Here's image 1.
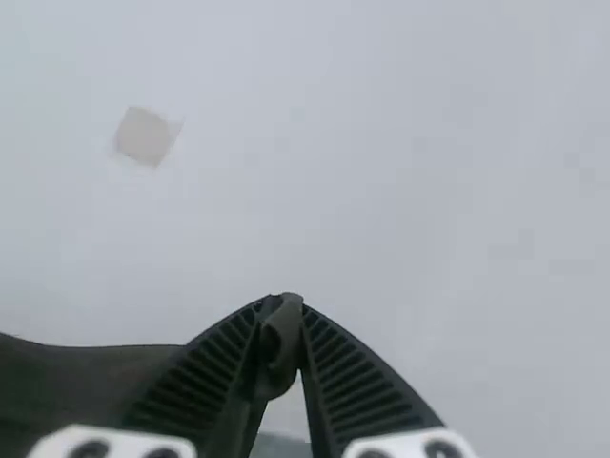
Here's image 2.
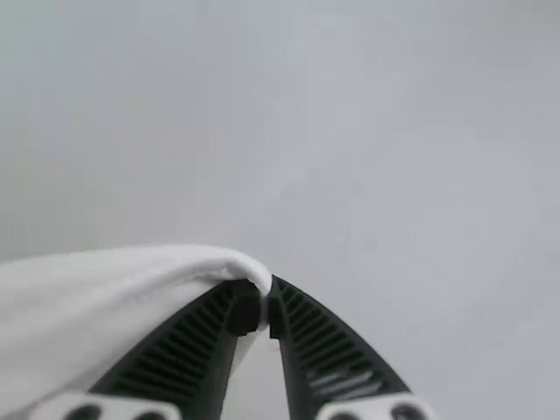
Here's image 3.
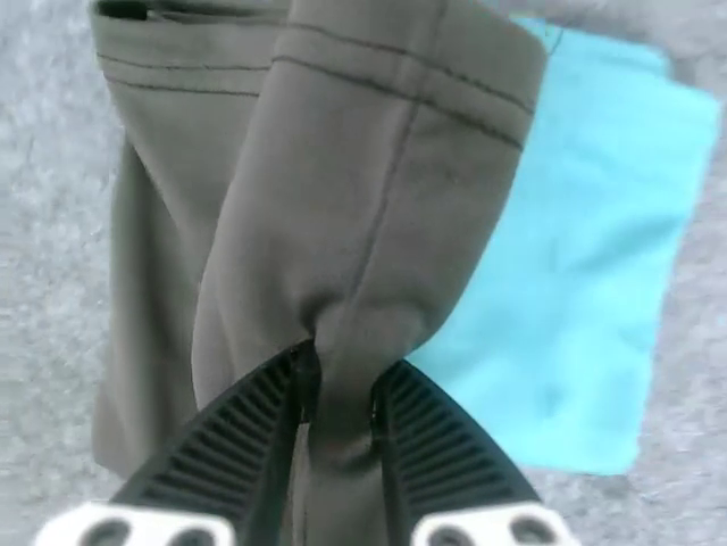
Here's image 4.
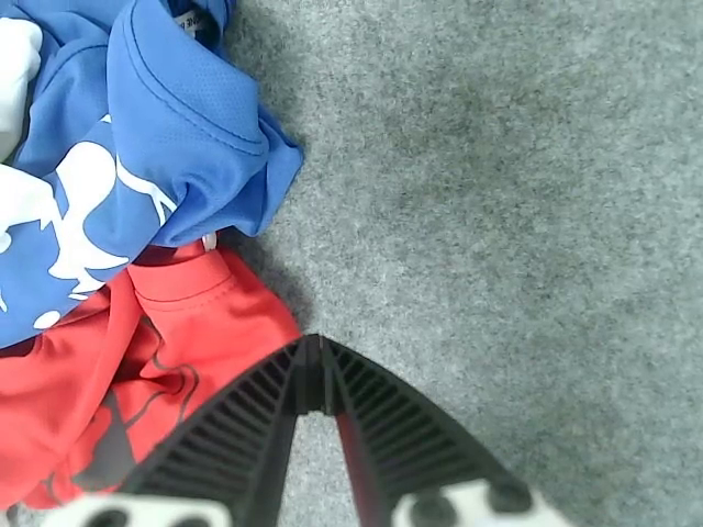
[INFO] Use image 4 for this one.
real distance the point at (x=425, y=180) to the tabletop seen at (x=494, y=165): 32 millimetres
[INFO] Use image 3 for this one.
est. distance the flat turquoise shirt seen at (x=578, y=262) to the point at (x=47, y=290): 208 millimetres
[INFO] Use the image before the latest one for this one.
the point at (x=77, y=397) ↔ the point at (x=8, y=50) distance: 134 millimetres
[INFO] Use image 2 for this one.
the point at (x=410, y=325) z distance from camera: 297 millimetres
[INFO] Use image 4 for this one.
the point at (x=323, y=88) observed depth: 234 millimetres
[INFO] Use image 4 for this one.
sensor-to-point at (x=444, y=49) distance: 227 millimetres
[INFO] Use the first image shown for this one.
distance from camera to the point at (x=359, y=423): 83 millimetres
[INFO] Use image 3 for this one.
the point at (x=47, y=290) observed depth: 200 millimetres
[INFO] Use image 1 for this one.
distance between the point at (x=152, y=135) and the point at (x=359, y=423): 491 millimetres
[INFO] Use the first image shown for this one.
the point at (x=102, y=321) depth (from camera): 565 millimetres
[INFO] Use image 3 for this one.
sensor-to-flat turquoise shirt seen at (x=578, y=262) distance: 201 millimetres
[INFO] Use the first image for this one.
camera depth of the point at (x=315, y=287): 567 millimetres
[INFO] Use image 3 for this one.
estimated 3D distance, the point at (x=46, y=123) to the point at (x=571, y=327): 215 millimetres
